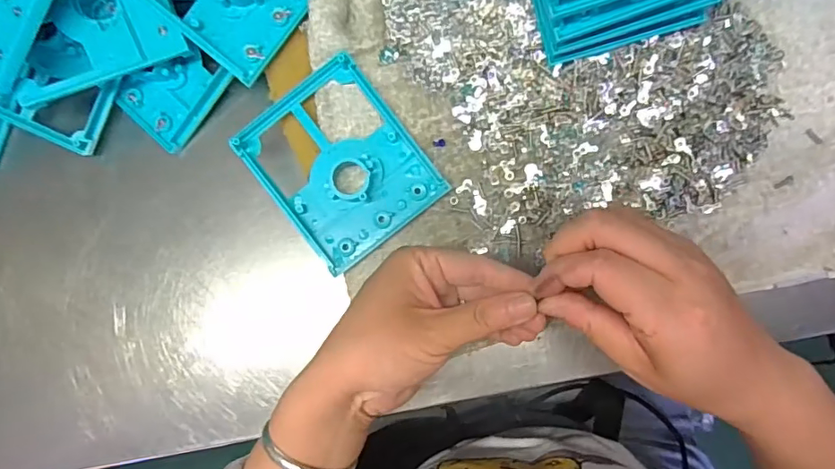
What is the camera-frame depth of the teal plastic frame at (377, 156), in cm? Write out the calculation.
Edge pixels: (284, 96), (394, 235)
Actual size parallel to the image plane ≈ 11.6 cm
Size in the image = √((394 − 284)² + (235 − 96)²) = 177 px
Focal length ≈ 510 px
Distance = focal length × actual size ÷ size in the image = 510 × 11.6 ÷ 177 = 33.4 cm
